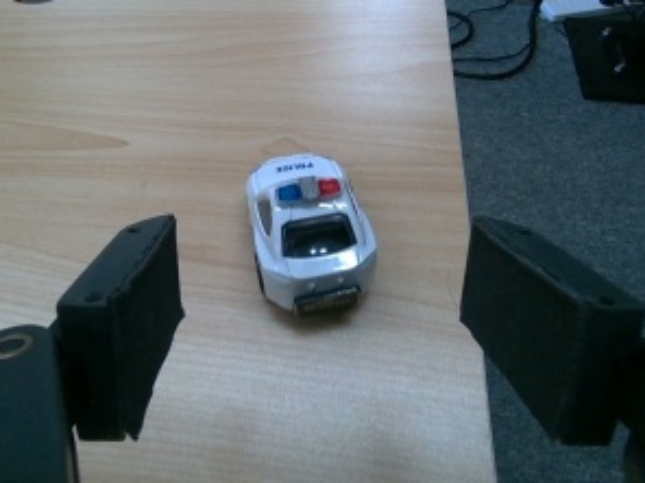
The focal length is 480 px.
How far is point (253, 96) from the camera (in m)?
0.233
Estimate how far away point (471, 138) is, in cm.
103.5
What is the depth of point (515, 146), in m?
1.015
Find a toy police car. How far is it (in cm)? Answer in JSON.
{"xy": [310, 227], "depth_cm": 15.3}
